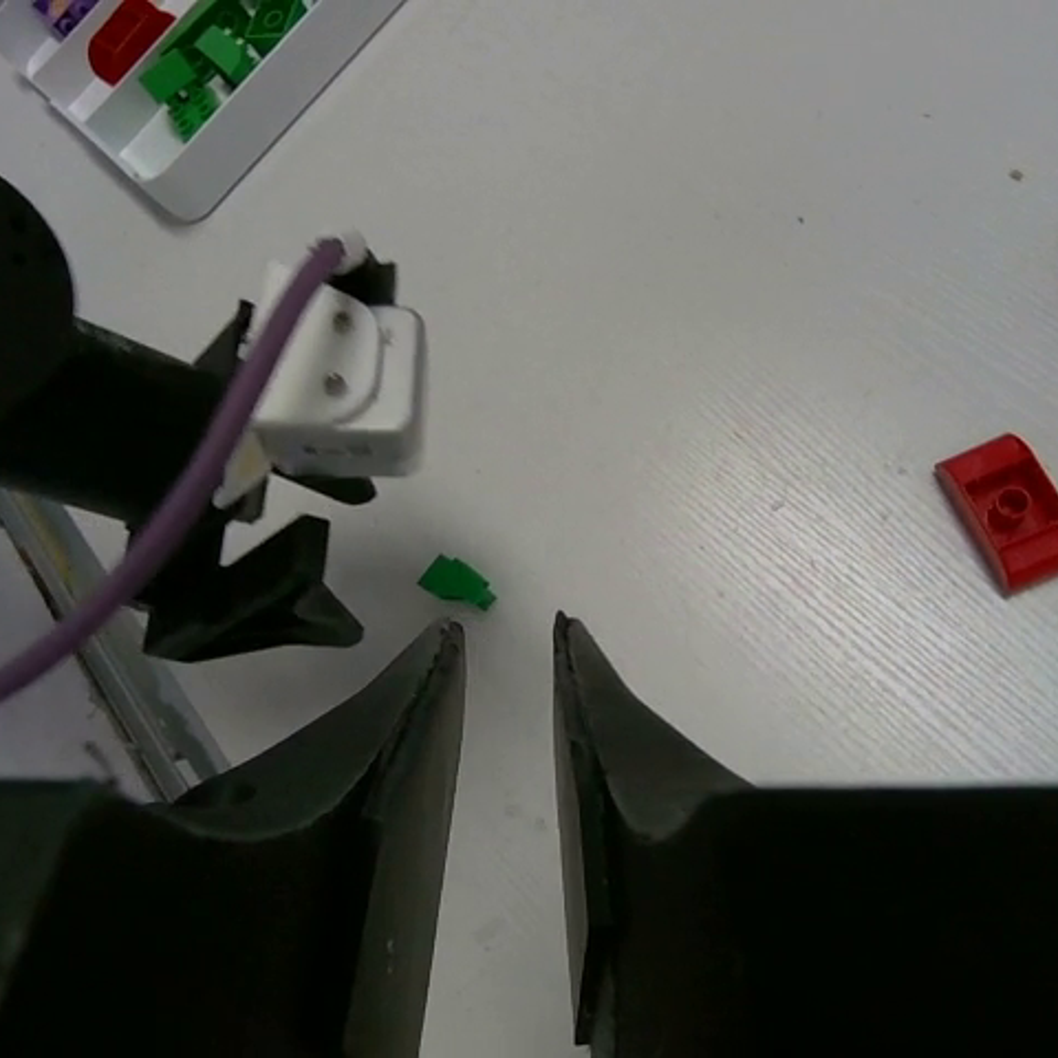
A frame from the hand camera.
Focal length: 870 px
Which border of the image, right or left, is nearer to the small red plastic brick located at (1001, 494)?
Right.

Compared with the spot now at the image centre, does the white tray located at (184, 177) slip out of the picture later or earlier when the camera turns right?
Earlier.

